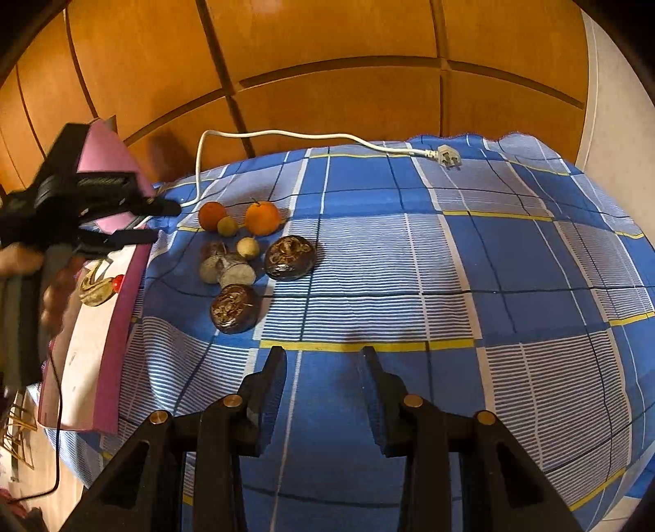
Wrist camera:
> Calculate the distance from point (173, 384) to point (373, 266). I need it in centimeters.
18.7 centimeters.
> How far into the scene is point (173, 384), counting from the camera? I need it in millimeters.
143 millimeters.
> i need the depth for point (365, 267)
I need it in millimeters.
221 millimeters.
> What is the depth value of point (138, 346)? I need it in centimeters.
20.1 centimeters.
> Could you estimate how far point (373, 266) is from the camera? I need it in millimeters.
220 millimeters.
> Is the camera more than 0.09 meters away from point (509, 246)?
Yes.
